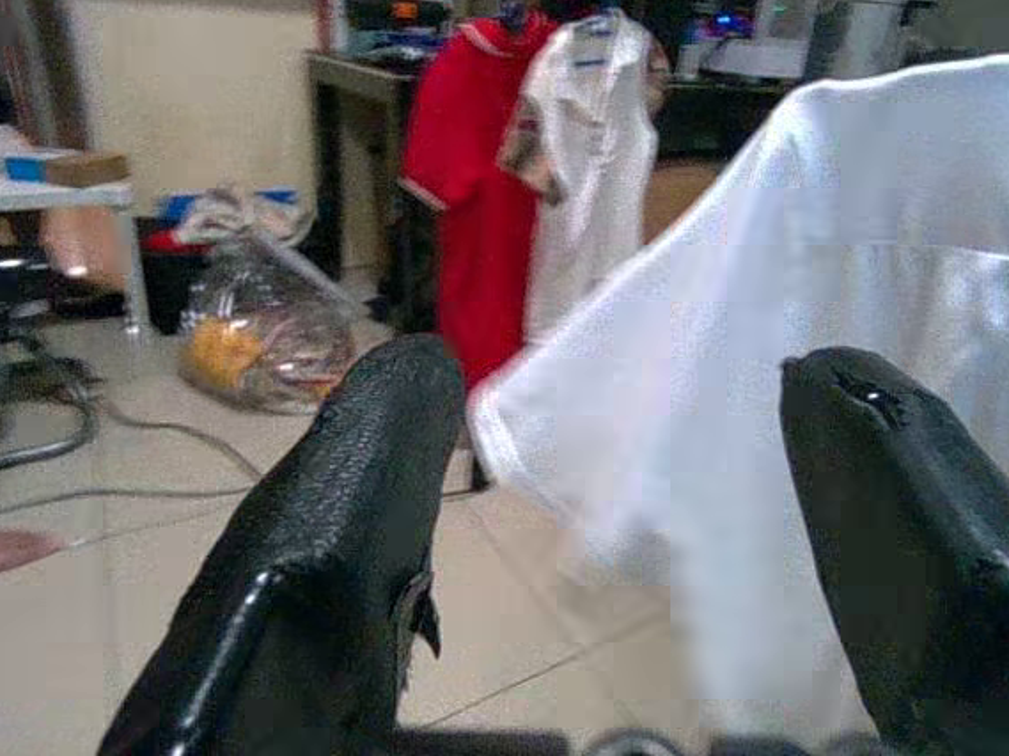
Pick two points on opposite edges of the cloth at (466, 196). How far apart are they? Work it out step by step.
Physical span ≈ 20.6 cm
Edges: (409, 191), (536, 204)
Span in pixels = √((536 − 409)² + (204 − 191)²) = 128 px
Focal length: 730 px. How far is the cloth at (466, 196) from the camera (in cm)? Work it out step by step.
Depth = focal length × physical span ÷ span in pixels = 730 × 20.6 ÷ 128 = 117.5 cm
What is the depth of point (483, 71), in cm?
111.1
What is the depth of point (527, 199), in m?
1.183
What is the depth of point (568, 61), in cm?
110.8
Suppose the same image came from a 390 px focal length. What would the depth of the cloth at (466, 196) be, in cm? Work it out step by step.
Depth = focal length × physical span ÷ span in pixels = 390 × 20.6 ÷ 128 = 62.8 cm
